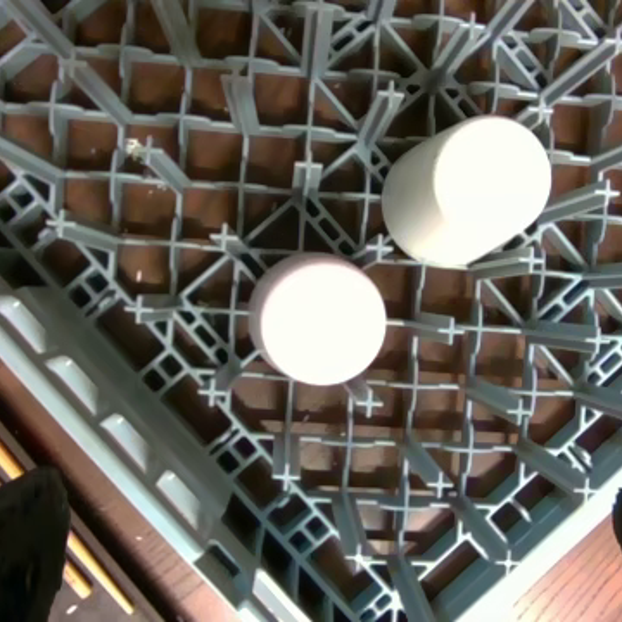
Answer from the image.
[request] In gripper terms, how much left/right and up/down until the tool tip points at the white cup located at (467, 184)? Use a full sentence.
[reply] To aim the arm at the white cup located at (467, 184), jog it 0.060 metres to the right and 0.016 metres up.
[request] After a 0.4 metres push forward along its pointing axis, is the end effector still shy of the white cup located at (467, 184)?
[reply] No.
